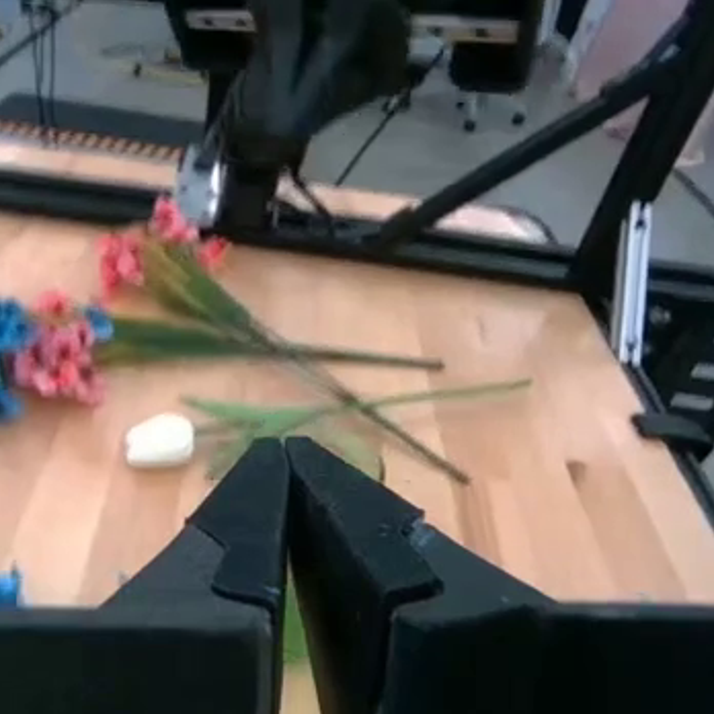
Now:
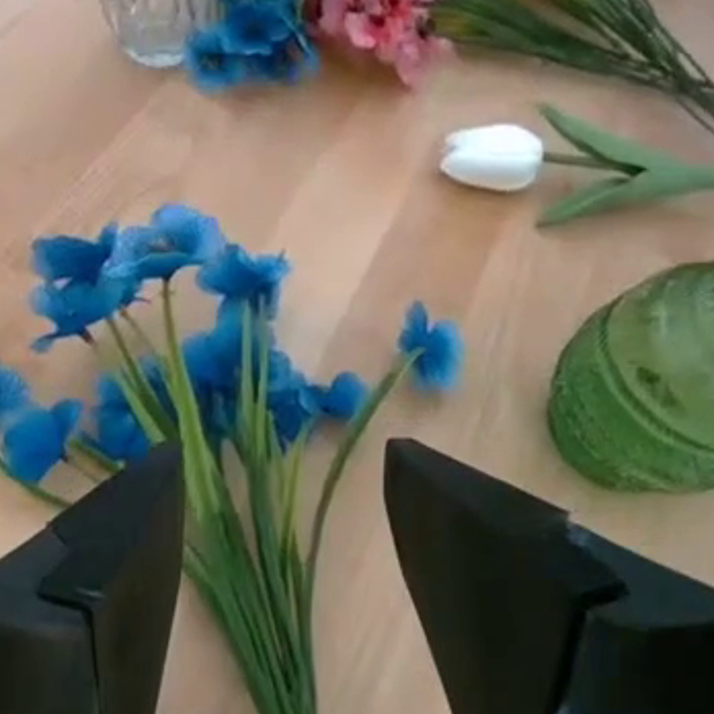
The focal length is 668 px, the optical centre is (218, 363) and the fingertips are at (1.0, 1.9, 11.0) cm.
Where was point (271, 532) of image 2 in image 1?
out of view
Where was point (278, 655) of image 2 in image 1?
out of view
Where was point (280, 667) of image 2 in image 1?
out of view
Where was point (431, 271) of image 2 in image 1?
[135, 543]
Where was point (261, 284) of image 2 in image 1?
out of view
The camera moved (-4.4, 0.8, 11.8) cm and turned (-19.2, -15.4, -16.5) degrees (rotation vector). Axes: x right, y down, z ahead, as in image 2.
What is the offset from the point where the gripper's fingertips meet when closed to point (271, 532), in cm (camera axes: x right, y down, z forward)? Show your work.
Match in image 1: out of view, so can't triangulate
Estimated depth: about 22.2 cm
Right of the camera = (x - centre x) * depth / focal length = (271 - 218) * 22.2 / 668 = 1.8 cm
Down from the camera = (y - centre y) * depth / focal length = (532 - 363) * 22.2 / 668 = 5.6 cm
Offset = (right, down, depth) - fingertips = (1.8, 5.6, 22.2) - (1.0, 1.9, 11.0) = (0.8, 3.7, 11.2) cm
Between the fingers? no
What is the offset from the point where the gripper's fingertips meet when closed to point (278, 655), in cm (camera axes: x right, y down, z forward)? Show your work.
Match in image 1: out of view, so can't triangulate
Estimated depth: about 20.1 cm
Right of the camera = (x - centre x) * depth / focal length = (278 - 218) * 20.1 / 668 = 1.8 cm
Down from the camera = (y - centre y) * depth / focal length = (655 - 363) * 20.1 / 668 = 8.8 cm
Offset = (right, down, depth) - fingertips = (1.8, 8.8, 20.1) - (1.0, 1.9, 11.0) = (0.8, 6.9, 9.1) cm
Between the fingers? no
